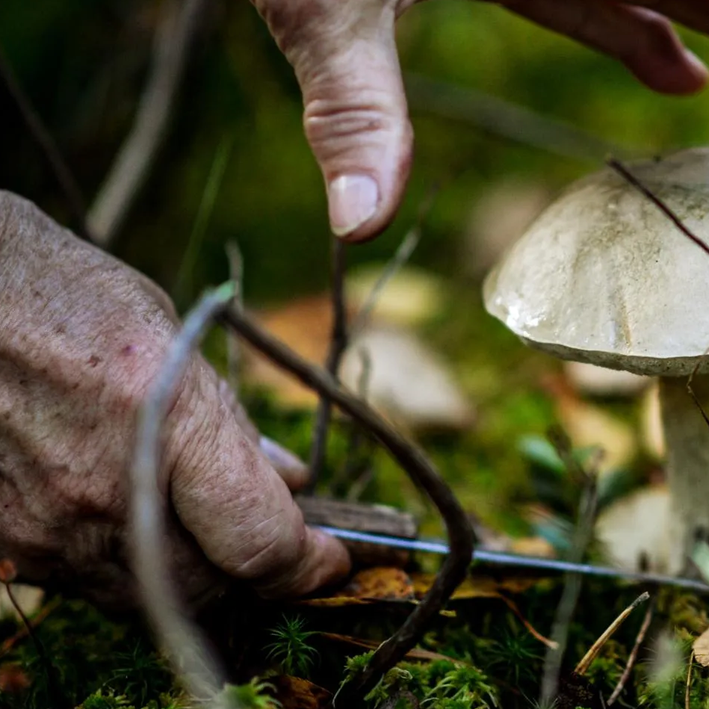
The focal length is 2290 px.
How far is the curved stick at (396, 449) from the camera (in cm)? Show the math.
Edge pixels: (231, 303), (354, 708)
Physical size ≈ 8.4 cm
Size in the image = √((354 − 231)² + (708 − 303)²) = 423 px
Distance from the camera = focal length × physical size ÷ size in the image = 2290 × 8.4 ÷ 423 = 45.5 cm
